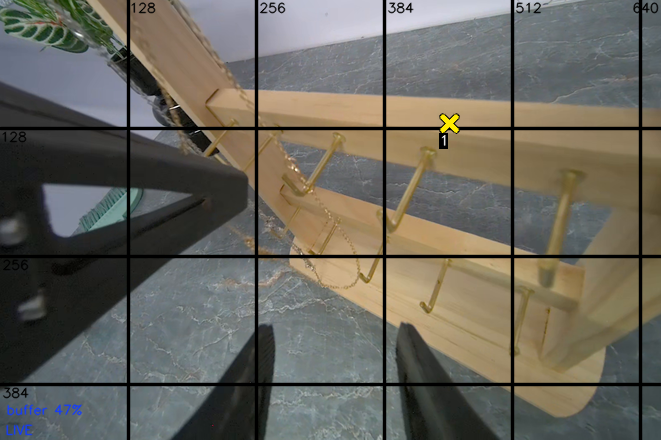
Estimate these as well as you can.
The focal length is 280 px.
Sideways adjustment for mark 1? 36 millimetres right
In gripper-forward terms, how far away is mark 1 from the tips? 25 millimetres
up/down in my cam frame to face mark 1 up
